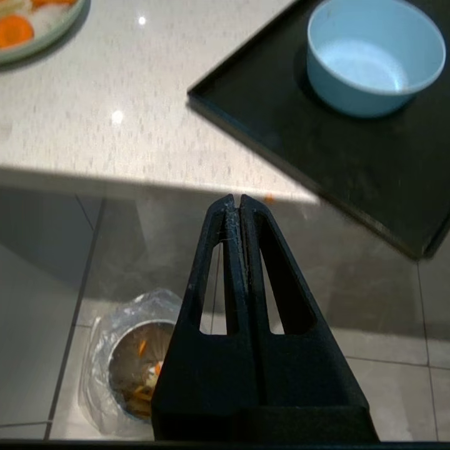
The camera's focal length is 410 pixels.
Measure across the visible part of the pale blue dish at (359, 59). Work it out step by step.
Real span ≈ 11.7 cm
Endpoints: (305, 59), (445, 59)
Span in pixels = 445 - 305 = 140 px
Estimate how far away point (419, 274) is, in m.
1.20
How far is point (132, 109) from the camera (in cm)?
38.1
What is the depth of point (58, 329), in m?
0.91
